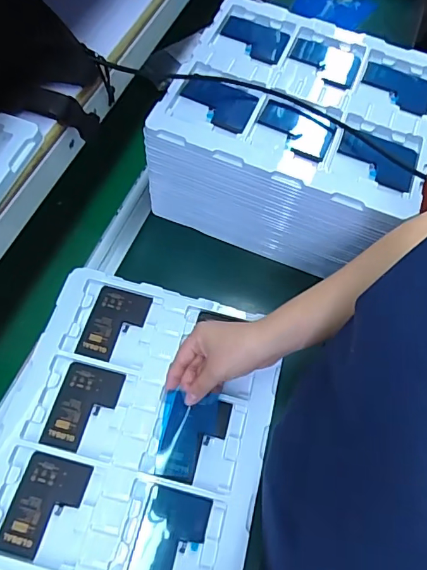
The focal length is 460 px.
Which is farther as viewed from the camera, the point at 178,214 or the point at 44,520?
the point at 178,214

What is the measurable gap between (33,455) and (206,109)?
430mm

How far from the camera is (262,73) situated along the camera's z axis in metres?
0.57

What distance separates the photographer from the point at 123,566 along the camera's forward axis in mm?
468

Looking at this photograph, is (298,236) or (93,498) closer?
(93,498)

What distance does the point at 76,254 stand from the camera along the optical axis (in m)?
0.73

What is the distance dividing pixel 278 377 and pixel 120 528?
22.5cm

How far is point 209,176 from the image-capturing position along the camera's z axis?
0.55 metres

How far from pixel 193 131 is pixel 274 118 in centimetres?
10.4

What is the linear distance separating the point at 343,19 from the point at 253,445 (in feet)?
2.73

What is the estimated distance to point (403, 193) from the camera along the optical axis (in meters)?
0.50

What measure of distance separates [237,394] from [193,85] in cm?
36.8

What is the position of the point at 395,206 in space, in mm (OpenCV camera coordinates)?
(196, -85, 491)

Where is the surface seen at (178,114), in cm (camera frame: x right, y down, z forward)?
(-4.1, -20.1, 53.6)

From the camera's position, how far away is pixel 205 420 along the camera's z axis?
1.734 ft

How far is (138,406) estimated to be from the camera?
1.737ft

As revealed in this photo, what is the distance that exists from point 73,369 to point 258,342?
0.734 feet

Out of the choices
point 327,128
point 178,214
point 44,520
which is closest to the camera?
point 44,520

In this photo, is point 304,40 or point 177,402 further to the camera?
point 304,40

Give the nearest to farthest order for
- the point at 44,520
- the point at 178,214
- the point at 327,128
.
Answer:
the point at 44,520, the point at 327,128, the point at 178,214

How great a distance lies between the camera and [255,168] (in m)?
0.51

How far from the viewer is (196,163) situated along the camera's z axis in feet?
1.77

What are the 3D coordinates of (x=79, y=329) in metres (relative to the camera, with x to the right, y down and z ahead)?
(-0.160, 0.051, 0.563)
